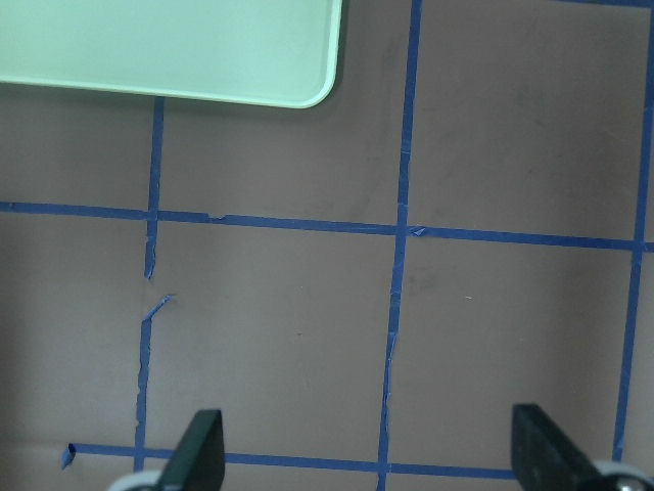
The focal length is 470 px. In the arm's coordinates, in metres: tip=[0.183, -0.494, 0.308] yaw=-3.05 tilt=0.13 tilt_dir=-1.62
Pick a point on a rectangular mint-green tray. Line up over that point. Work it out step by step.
Rectangular mint-green tray: pixel (248, 51)
Spot straight below the gripper: (339, 314)
Gap right in the picture ≈ -0.082 m
Gap up in the picture ≈ 0.256 m
Picture right, in the arm's axes = (cos(yaw), sin(yaw)) = (cos(-3.05), sin(-3.05)) = (-0.996, -0.091)
Picture up, in the arm's axes = (-sin(yaw), cos(yaw)) = (0.091, -0.996)
Move = gap right × picture right + gap up × picture up = -0.082 × (-0.996, -0.091) + 0.256 × (0.091, -0.996) = (0.105, -0.248) m
New position = tip + move = (0.183, -0.494) + (0.105, -0.248) = (0.288, -0.742) m
Distance to move = √(0.105² + (-0.248)²) = 0.269 m
Lined up before moving (within 0.02 m)? 0.269 ≥ 0.02, so no
